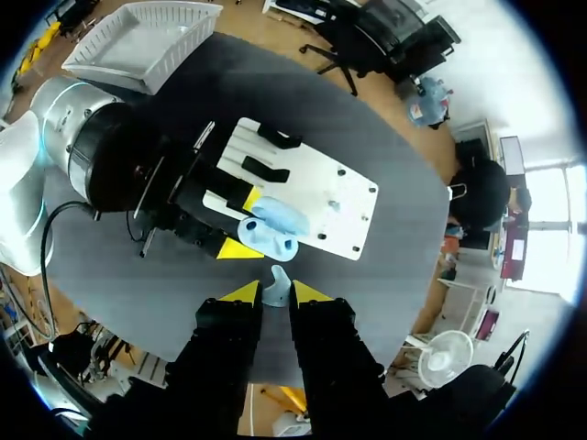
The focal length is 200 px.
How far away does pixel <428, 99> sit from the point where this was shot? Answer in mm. About 1212 millimeters
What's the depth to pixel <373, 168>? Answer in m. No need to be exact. About 0.37 meters
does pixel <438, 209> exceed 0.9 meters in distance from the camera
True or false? False
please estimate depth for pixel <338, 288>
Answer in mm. About 344 millimeters
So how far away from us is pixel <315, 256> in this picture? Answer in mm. About 329 millimeters
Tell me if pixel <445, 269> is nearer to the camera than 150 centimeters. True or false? False
